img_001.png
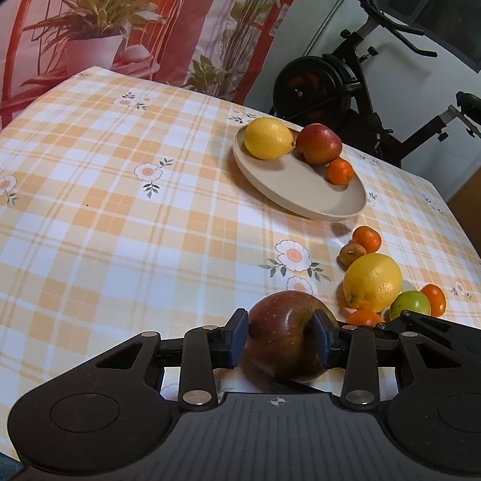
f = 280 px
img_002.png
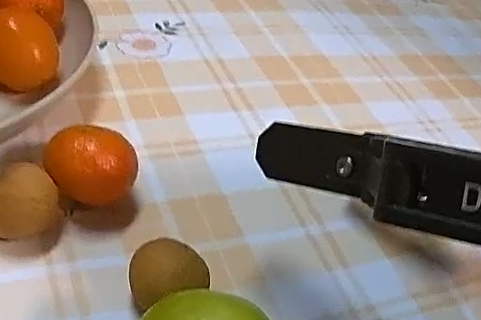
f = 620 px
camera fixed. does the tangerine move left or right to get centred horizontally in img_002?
right
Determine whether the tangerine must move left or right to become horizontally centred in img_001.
left
